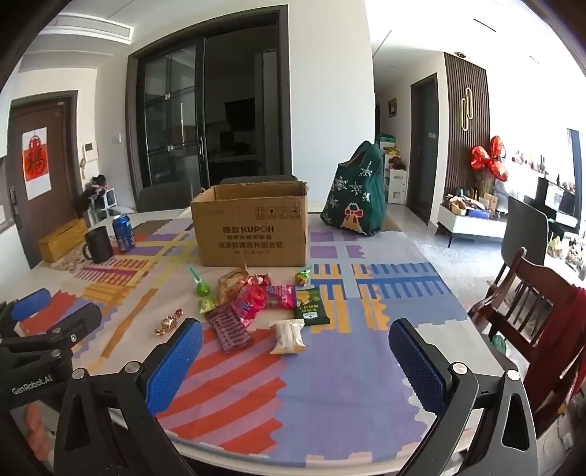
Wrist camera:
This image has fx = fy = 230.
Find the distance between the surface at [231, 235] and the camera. 42.7 cm
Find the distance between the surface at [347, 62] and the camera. 112.5 cm
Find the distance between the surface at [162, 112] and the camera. 145.6 cm
